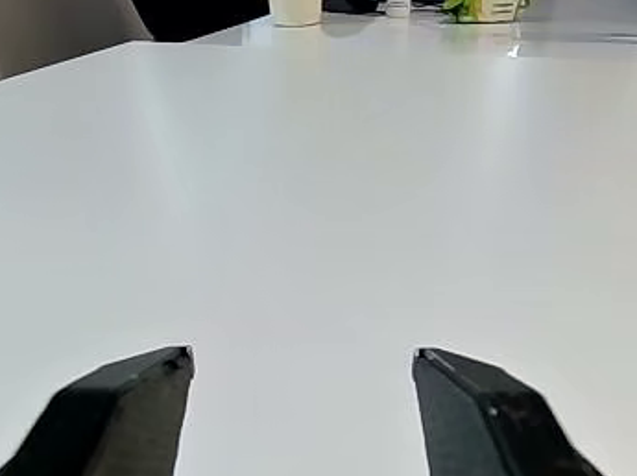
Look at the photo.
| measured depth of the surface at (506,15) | 758 mm |
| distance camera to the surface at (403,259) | 258 mm |
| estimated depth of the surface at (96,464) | 59 mm |
